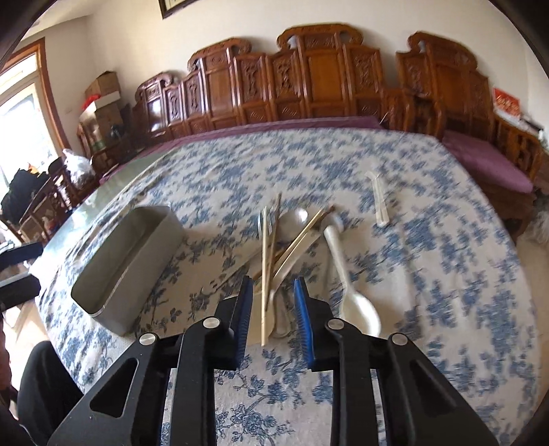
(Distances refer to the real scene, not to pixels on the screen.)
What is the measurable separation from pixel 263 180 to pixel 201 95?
1.338 m

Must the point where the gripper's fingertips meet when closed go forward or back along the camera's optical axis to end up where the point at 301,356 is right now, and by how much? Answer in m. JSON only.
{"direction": "forward", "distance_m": 0.037}

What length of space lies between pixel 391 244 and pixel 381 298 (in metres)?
0.080

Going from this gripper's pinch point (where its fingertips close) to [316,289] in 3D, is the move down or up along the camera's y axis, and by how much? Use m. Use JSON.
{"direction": "down", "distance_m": 0.025}

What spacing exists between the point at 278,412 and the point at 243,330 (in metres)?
0.121

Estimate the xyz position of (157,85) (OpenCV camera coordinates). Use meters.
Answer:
(-0.990, -1.243, 1.280)

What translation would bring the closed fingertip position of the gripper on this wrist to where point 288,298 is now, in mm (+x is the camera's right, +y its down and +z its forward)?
(14, 34, 85)

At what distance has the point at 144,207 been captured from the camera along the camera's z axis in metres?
0.330

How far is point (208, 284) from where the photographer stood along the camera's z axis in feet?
0.804

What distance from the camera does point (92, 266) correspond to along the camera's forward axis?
0.804 feet

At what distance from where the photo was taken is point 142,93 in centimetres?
134.8

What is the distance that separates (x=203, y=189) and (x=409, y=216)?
0.392 metres

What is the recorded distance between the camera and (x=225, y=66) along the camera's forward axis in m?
1.090

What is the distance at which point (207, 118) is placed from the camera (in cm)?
133.6

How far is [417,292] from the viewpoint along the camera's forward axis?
18.2cm

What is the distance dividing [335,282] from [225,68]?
4.965 ft

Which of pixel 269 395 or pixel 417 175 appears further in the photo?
pixel 417 175

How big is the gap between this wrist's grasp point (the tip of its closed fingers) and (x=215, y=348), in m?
0.066

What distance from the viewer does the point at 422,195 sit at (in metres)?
0.293

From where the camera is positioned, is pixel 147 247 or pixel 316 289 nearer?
pixel 316 289

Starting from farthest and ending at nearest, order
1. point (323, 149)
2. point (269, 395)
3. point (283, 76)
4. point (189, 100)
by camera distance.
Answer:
point (189, 100) > point (283, 76) > point (323, 149) > point (269, 395)

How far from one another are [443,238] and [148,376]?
1.075 ft

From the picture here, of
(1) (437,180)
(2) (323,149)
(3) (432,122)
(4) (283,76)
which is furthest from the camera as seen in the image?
(4) (283,76)

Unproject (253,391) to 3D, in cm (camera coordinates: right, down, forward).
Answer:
(-1.8, 14.1, 14.7)

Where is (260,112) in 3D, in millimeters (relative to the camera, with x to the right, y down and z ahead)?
(-80, -768, 1207)

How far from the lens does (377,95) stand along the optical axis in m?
0.921

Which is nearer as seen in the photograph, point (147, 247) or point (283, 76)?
point (147, 247)
